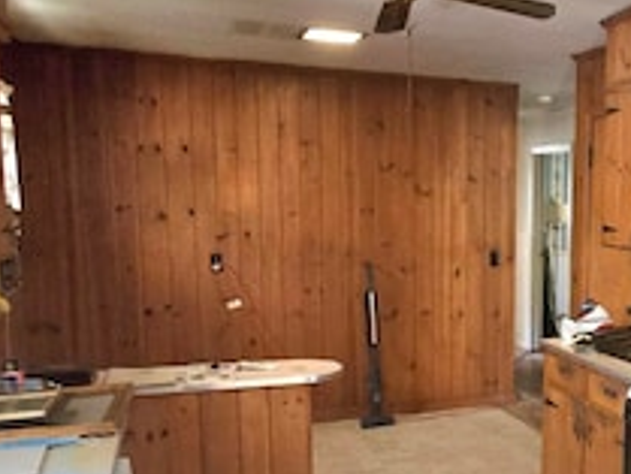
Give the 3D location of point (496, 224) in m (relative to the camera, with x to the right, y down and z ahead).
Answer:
(1.27, -0.09, 5.71)

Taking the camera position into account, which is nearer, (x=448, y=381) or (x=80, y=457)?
(x=80, y=457)

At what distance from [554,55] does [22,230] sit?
3.17 metres

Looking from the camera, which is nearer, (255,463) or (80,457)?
(80,457)

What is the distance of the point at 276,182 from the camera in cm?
552

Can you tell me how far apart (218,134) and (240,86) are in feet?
1.06

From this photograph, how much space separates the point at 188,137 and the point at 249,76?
1.70 ft

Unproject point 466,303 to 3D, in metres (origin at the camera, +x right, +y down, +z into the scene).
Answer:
(1.06, 0.46, 5.73)

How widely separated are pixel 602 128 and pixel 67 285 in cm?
327

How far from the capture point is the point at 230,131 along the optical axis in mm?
5476

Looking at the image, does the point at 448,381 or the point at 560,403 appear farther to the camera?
the point at 448,381

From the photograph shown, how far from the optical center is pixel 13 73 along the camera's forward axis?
5276mm

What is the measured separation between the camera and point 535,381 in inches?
251

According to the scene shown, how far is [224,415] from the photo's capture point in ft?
9.92

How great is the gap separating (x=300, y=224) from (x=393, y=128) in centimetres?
89

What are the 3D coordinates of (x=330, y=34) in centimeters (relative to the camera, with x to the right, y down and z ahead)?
(12, -100, 437)

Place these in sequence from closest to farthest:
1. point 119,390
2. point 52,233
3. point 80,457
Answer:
point 80,457, point 119,390, point 52,233

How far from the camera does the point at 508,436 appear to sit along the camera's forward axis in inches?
197

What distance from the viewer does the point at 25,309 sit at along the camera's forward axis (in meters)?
5.37

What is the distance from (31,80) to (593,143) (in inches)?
124

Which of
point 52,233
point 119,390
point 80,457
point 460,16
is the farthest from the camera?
point 52,233

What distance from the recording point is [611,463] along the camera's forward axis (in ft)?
9.71

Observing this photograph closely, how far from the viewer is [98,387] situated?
2.94 meters
